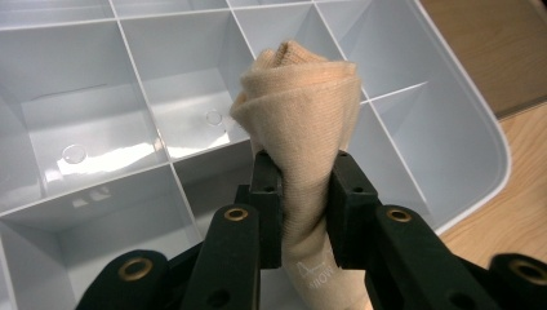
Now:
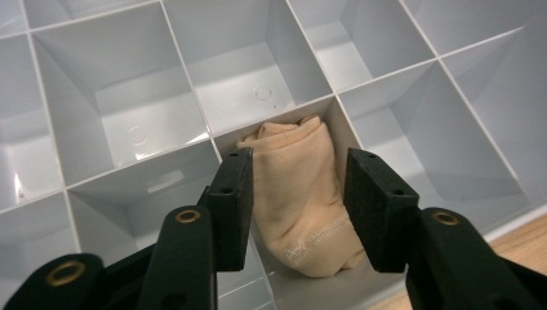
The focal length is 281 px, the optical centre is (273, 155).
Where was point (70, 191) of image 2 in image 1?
[1, 220]
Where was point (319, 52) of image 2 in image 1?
hidden
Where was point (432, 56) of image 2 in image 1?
[364, 98]
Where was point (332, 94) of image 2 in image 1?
hidden
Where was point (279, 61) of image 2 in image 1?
[230, 87]
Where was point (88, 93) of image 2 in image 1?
[14, 104]
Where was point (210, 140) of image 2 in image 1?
[170, 164]
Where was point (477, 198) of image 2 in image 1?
hidden
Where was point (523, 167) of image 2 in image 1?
[428, 192]
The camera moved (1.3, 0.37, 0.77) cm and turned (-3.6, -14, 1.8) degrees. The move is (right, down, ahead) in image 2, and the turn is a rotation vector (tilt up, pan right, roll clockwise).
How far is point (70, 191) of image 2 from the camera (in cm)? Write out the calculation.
Match in image 1: (1, 220)
Lens distortion: small
Without the rotation = (1, 220) rotated by (3.6, 14, -1.8) degrees = (114, 198)
Parallax in x = 114 - 70 = 44 px
Pixels from centre = 114 - 273 = -159 px
Depth = (focal length * move right - pixels from centre * move ahead) / parallax = (281 * 1.3 - (-159) * 0.77) / 44 = (365.3 - (-122.43)) / 44 = 487.73 / 44 = 11.1 cm
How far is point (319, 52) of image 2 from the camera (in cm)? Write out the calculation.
Match in image 1: hidden, so can't triangulate
Depth by eye ≈ 20.5 cm
